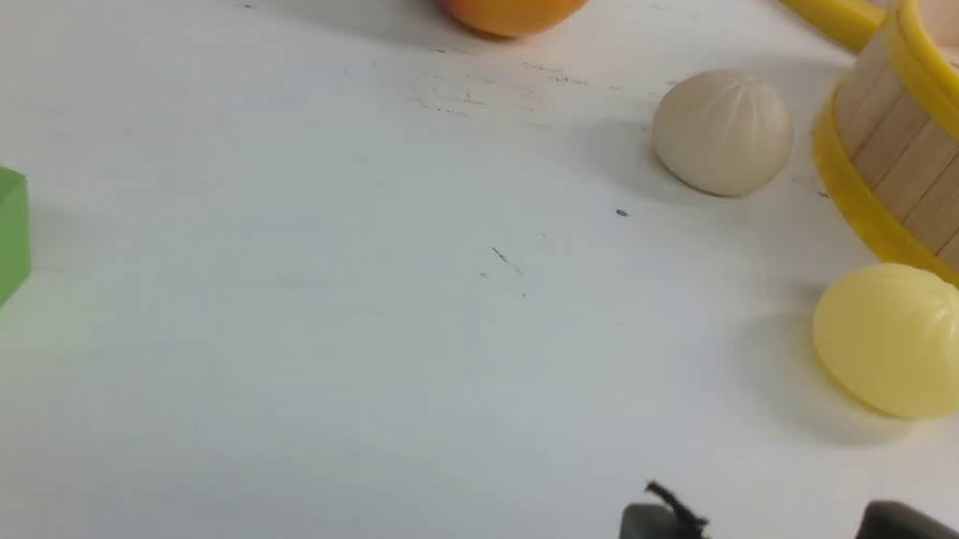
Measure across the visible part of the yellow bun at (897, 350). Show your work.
Physical size ≈ 4.4 cm
Opposite edges: (864, 405), (941, 280)
Size in the image = √((941 - 864)² + (405 - 280)²) = 147 px
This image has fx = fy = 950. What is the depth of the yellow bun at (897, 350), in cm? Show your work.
Distance from the camera = focal length × physical size / size in the image = 950 × 4.4 / 147 = 28.4 cm
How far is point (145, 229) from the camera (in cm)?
28.3
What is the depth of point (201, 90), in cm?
33.6
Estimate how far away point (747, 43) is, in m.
0.47
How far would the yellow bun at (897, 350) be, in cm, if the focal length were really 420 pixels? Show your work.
Distance from the camera = focal length × physical size / size in the image = 420 × 4.4 / 147 = 12.6 cm
